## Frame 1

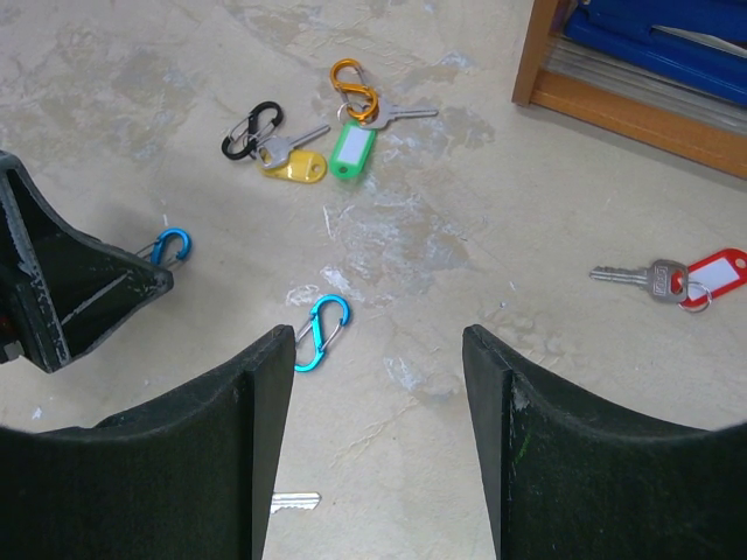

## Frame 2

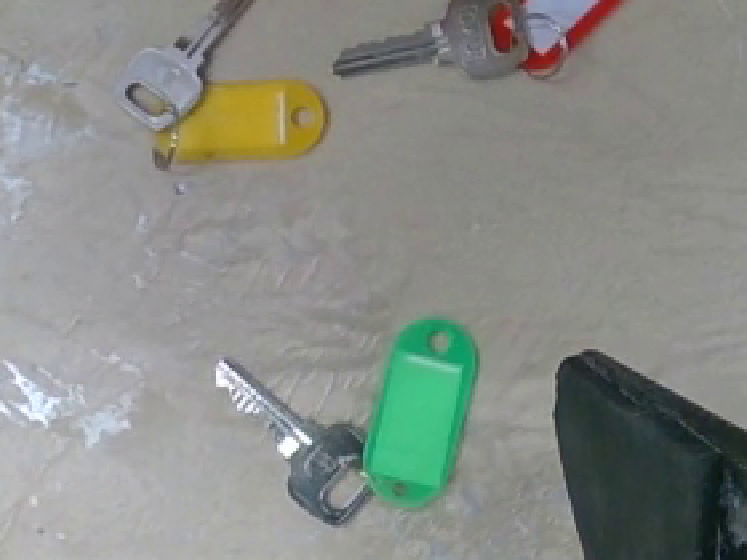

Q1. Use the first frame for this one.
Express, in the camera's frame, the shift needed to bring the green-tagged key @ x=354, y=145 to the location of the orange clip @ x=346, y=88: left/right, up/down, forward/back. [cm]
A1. Left 0.6 cm, up 4.2 cm, forward 1.1 cm

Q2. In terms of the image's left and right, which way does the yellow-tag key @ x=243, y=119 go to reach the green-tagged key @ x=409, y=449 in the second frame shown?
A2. Right

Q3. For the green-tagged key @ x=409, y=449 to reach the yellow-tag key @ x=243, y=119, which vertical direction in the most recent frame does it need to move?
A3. Up

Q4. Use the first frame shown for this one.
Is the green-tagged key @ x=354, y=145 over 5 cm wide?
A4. Nope

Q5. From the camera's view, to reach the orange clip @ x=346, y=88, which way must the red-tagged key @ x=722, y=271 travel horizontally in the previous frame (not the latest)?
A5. Left

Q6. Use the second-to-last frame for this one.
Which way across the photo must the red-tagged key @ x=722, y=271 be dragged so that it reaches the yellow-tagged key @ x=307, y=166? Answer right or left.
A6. Left

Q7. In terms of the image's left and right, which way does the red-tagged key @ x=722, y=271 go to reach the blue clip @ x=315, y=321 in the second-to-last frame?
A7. Left

